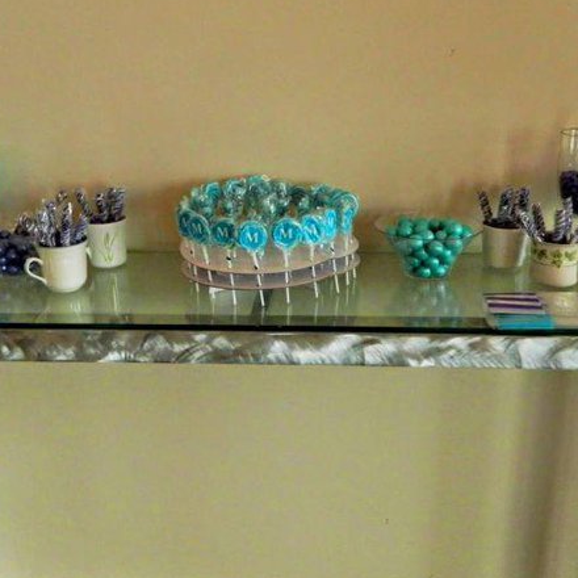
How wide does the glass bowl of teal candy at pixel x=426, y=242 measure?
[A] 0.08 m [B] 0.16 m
[B] 0.16 m
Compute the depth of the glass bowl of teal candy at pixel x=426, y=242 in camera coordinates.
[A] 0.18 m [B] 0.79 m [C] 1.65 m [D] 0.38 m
[C] 1.65 m
